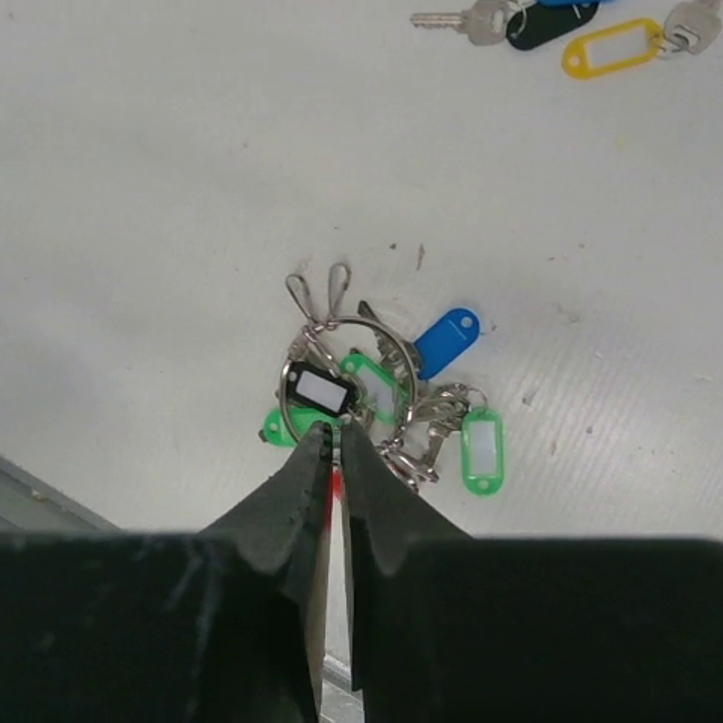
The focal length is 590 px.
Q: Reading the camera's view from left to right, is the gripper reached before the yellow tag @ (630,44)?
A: yes
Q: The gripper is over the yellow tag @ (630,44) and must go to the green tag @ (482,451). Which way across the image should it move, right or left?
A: left
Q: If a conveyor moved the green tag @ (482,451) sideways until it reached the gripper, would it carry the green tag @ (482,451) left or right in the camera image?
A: left
